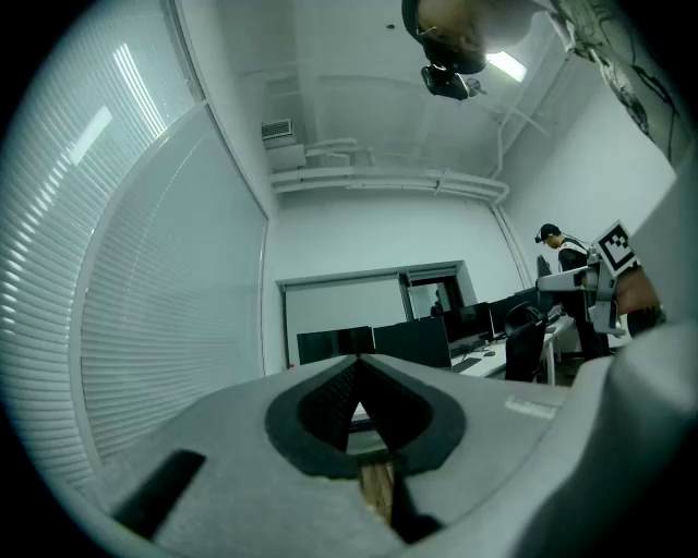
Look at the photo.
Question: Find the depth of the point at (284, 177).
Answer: 4.9 feet

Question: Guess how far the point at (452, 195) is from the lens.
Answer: 7.0 feet

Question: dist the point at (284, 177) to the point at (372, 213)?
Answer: 3.5 feet

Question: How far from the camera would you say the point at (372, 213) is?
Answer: 6.3 feet

